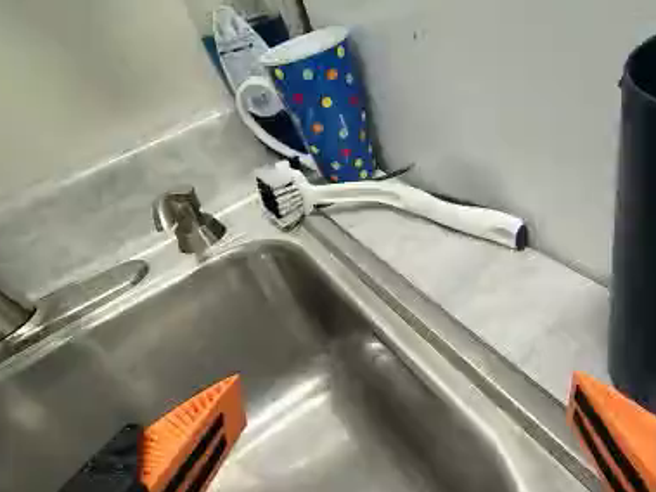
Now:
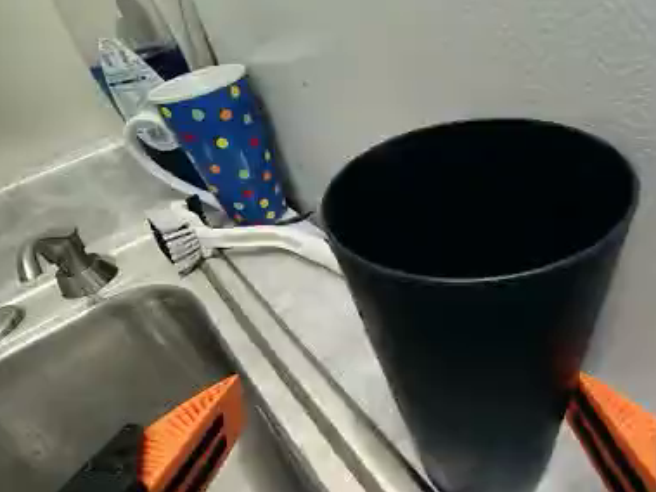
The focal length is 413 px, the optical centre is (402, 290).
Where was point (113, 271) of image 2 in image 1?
[222, 229]
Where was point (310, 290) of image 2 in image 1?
[413, 238]
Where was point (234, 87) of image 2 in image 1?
[340, 47]
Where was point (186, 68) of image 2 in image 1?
[287, 36]
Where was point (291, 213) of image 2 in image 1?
[380, 172]
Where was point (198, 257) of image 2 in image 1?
[300, 213]
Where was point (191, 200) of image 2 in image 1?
[292, 161]
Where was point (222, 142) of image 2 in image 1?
[327, 102]
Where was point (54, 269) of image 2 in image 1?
[174, 226]
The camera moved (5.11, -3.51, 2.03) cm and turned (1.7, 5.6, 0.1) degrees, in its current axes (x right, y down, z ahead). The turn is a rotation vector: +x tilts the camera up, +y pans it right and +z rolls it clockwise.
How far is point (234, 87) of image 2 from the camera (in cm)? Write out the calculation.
Same point in image 1: (340, 47)
Lens distortion: small
Corrected for the turn = (340, 47) rotated by (-1.7, -5.6, -0.1) degrees = (299, 59)
Disparity in x = 299 − 234 = 65 px
Pixels from centre = 299 − 402 = -103 px
Depth = (focal length × move right − pixels from centre × move ahead) / disparity = (413 × 5.11 − (-103) × 2.03) / 65 = (2110.43 − (-209.09)) / 65 = 2319.52 / 65 = 35.7 cm
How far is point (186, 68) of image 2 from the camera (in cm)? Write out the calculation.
Same point in image 1: (287, 36)
Lens distortion: small
Corrected for the turn = (287, 36) rotated by (-1.7, -5.6, -0.1) degrees = (244, 45)
Disparity in x = 244 − 186 = 58 px
Pixels from centre = 244 − 402 = -158 px
Depth = (focal length × move right − pixels from centre × move ahead) / disparity = (413 × 5.11 − (-158) × 2.03) / 58 = (2110.43 − (-320.74)) / 58 = 2431.17 / 58 = 41.9 cm
